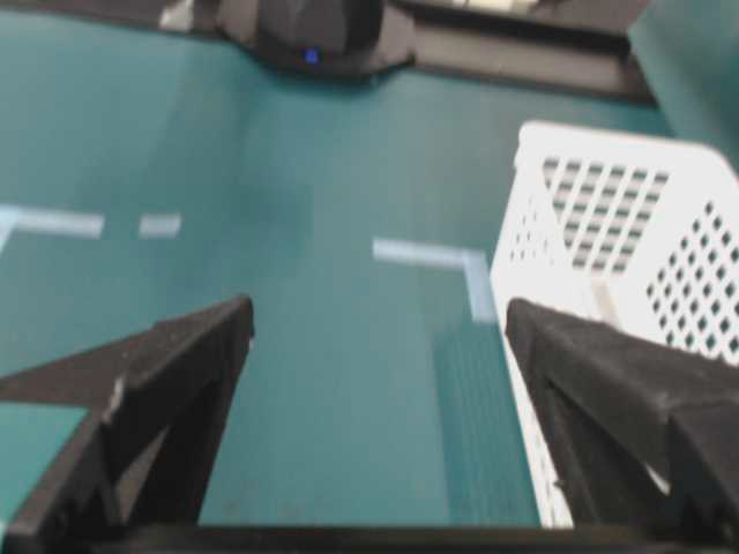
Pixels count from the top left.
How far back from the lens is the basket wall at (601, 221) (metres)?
0.525
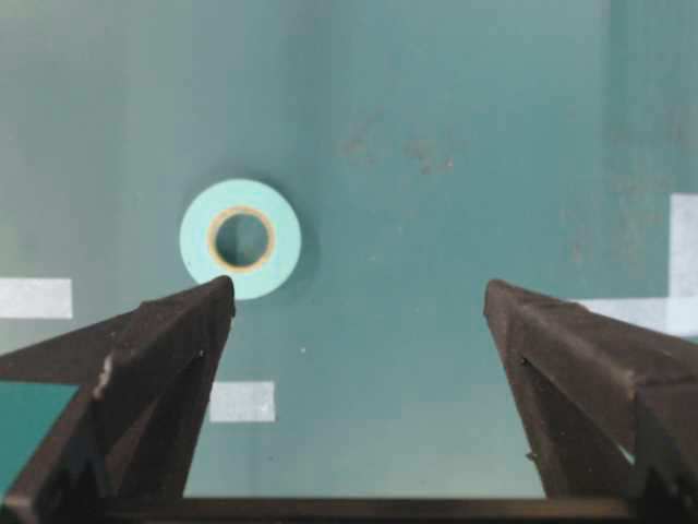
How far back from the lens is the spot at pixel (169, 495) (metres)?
0.122
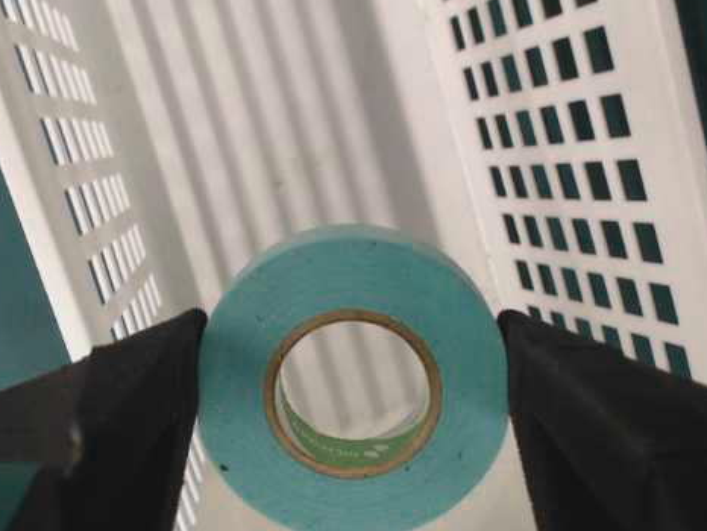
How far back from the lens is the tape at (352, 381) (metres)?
0.335
